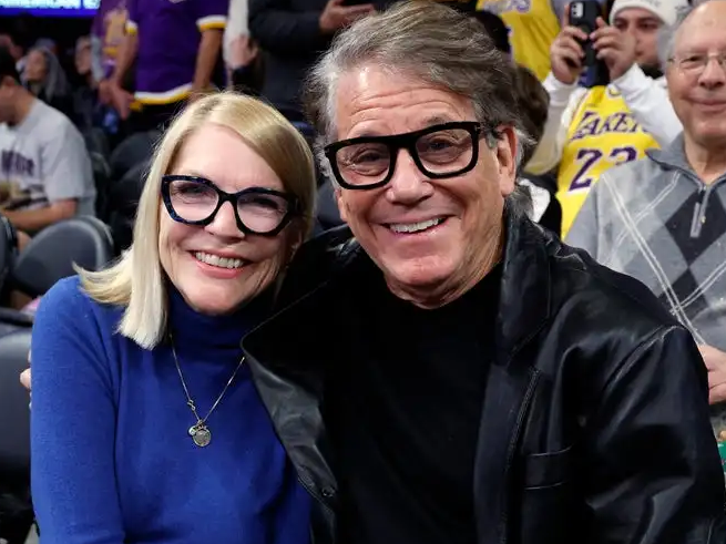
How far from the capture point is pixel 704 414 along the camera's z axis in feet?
3.91

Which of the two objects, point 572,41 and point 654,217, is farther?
point 572,41

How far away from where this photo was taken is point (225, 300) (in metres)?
1.54

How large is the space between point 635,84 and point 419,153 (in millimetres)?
1581

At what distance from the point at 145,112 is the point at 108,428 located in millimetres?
3874

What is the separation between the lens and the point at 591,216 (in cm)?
222

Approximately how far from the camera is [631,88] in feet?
8.94

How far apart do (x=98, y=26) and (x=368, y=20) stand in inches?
239

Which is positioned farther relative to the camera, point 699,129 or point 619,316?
point 699,129

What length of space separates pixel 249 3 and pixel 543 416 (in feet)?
9.89

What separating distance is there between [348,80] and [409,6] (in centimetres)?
13

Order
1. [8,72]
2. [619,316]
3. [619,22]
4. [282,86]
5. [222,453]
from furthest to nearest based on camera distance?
[8,72], [282,86], [619,22], [222,453], [619,316]

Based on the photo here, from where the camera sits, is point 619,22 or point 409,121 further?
point 619,22

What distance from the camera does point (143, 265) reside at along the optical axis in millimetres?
1578

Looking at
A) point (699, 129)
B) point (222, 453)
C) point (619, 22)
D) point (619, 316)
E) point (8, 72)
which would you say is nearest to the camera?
point (619, 316)

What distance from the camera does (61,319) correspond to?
1.57 meters

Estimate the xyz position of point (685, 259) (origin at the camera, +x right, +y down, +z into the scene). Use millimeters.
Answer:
(614, -23, 2022)

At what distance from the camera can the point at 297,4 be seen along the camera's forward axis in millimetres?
3849

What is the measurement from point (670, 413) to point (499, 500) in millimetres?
220

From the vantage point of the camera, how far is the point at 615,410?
1.20 m

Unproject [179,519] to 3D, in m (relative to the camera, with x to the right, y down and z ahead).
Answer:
(-0.26, 0.35, 1.50)

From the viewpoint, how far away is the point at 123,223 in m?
4.71

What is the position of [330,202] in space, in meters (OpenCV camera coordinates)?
(-0.10, -0.23, 3.46)
